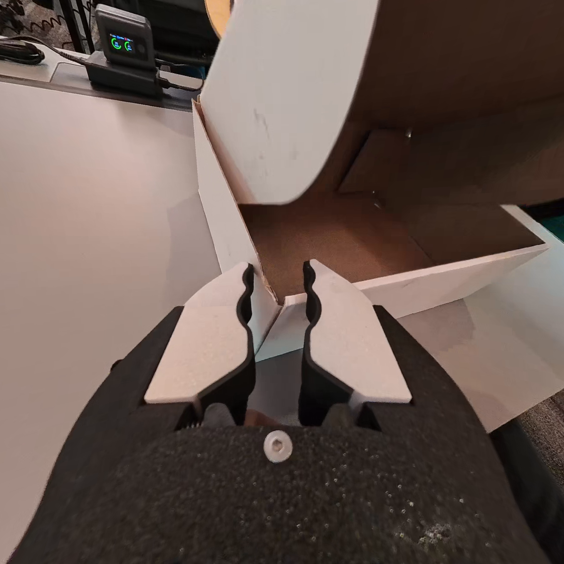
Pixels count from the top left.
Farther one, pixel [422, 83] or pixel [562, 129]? pixel [562, 129]
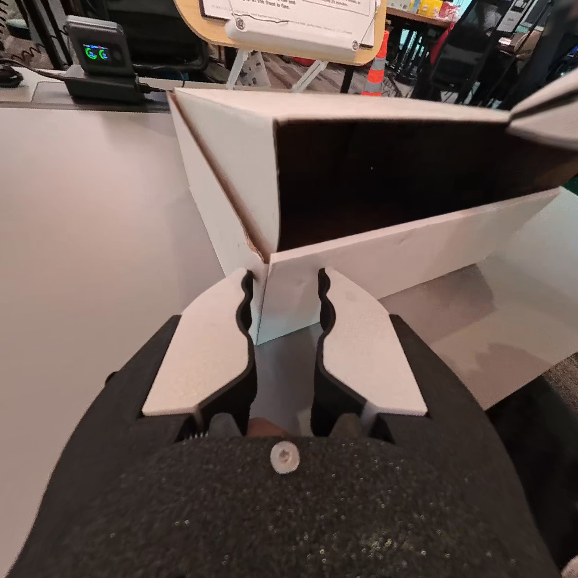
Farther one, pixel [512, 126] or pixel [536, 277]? pixel [536, 277]
